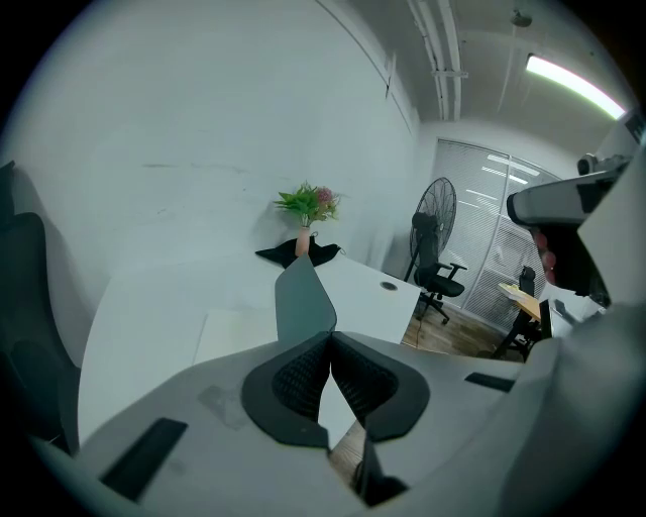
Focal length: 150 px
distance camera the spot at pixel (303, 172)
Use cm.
63.0 centimetres
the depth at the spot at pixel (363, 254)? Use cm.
149.9 centimetres
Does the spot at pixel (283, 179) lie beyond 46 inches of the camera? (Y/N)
N
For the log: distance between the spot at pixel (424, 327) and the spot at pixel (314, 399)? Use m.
1.823 metres
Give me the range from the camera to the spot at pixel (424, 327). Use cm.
139.4 centimetres
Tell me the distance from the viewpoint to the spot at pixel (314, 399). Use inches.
3.1 inches
